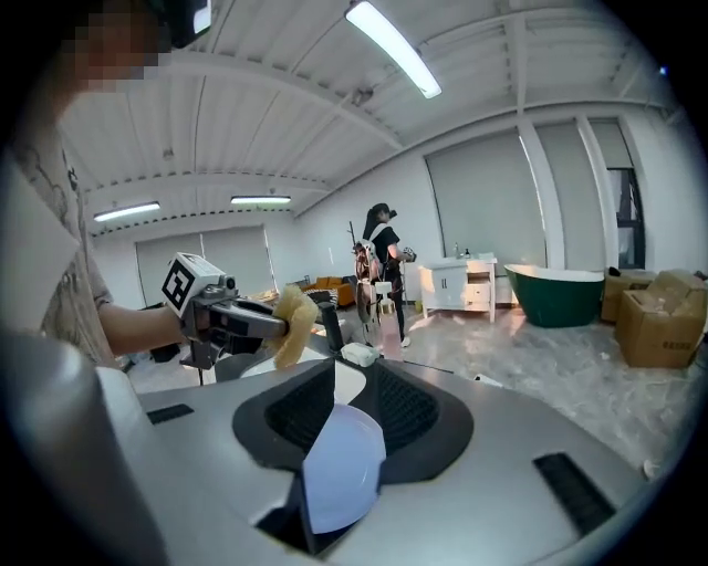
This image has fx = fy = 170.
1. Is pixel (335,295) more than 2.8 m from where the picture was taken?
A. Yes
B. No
A.
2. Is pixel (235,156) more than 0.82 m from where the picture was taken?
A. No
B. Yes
B.
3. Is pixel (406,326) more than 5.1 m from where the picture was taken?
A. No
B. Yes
A.
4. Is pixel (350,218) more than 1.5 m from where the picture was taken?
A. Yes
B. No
A.
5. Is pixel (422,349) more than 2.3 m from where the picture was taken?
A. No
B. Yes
A.
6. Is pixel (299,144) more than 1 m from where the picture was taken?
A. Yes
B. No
A.
